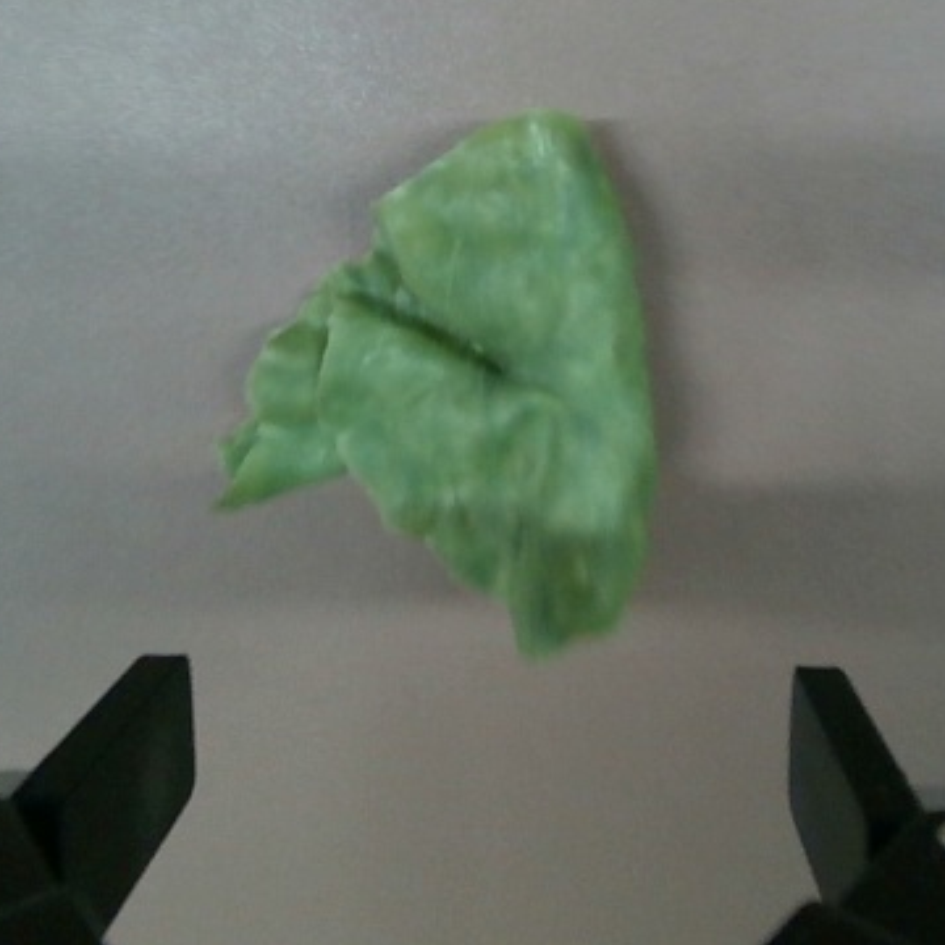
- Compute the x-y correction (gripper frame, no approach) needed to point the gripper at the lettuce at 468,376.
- left: 9 millimeters; up: 46 millimeters
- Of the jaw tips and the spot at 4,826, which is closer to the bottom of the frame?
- the spot at 4,826
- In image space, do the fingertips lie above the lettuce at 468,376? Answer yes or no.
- no
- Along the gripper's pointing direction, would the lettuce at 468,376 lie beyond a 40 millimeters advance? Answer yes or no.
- yes
